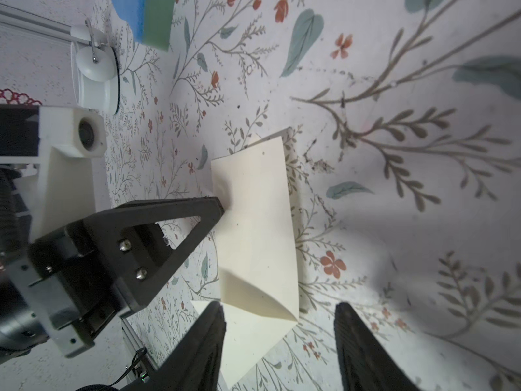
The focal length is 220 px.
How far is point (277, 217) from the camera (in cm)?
14.5
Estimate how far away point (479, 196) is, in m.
0.07
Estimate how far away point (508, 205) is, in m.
0.07
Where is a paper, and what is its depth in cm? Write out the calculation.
Position in the image: (254, 238)
Edge pixels: (250, 146), (260, 358)
Span in the image = √((260 − 250)² + (358 − 146)²) = 212 px
Real span ≈ 15.3 cm
Distance = focal length × real span ÷ span in the image = 220 × 15.3 ÷ 212 = 15.9 cm
